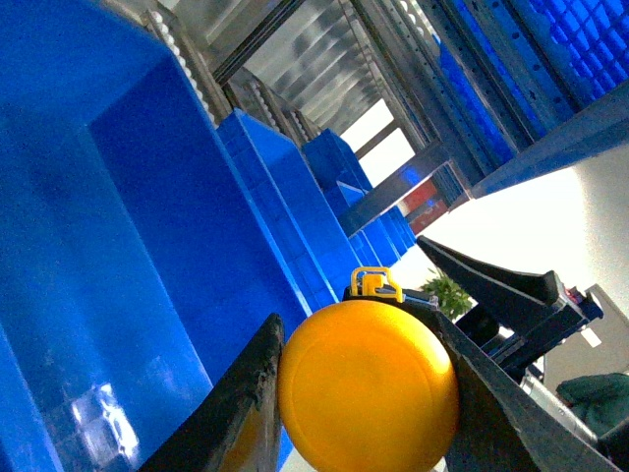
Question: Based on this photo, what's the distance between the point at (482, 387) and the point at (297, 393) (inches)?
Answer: Looks like 1.4 inches.

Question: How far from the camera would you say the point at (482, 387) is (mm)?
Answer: Around 77 millimeters.

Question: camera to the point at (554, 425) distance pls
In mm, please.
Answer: The camera is 67 millimeters from the point at (554, 425).

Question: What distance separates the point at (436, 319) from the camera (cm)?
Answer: Maybe 9.7 centimeters.

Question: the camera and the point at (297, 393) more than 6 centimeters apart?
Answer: Yes

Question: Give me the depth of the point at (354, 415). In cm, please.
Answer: That's 7.8 centimeters.

